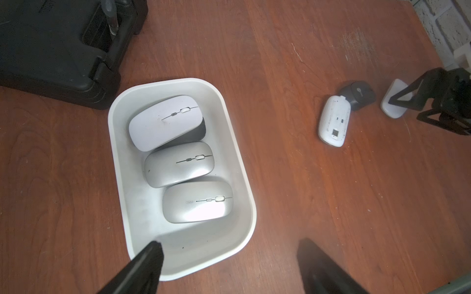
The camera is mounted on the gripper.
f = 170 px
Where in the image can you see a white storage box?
(115, 142)

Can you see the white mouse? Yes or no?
Yes

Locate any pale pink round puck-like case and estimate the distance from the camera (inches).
Not visible

